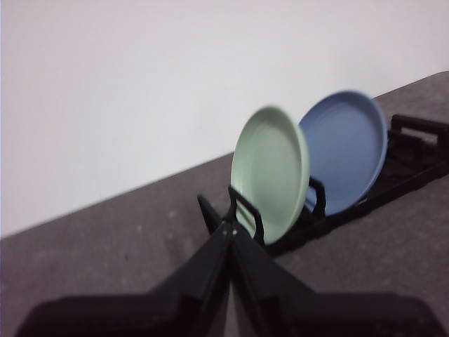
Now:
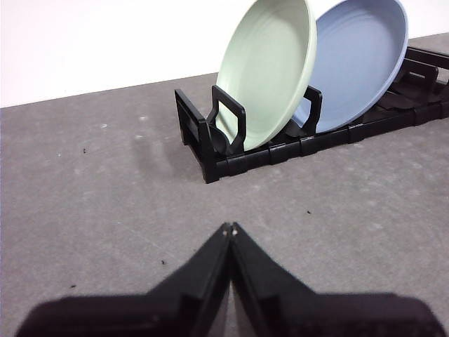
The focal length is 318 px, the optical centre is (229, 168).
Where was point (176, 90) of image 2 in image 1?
[198, 197]
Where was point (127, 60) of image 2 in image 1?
[150, 159]
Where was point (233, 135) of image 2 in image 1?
[253, 228]
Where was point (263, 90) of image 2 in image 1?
[272, 186]
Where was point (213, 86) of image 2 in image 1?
[229, 187]
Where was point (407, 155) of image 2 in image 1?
[413, 225]
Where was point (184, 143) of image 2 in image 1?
hidden
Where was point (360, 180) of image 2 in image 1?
[373, 259]
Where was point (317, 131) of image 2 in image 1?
[327, 215]
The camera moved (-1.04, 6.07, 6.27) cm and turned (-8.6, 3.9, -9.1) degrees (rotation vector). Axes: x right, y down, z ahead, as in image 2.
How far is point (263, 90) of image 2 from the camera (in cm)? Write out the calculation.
Same point in image 1: (272, 186)
Lens distortion: small
Without the rotation = (272, 186) rotated by (8.6, -3.9, 9.1) degrees = (251, 143)
Disparity in y = 143 - 90 = 53 px
Pixels from centre = 143 - 168 = -25 px
Depth = (focal length × move down - pixels from centre × move ahead) / disparity = (318 × 6.07 - (-25) × 6.27) / 53 = (1930.26 - (-156.75)) / 53 = 2087.01 / 53 = 39.4 cm
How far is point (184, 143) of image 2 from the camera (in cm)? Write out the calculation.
Same point in image 1: hidden, so can't triangulate
Estimated depth ≈ 45.0 cm
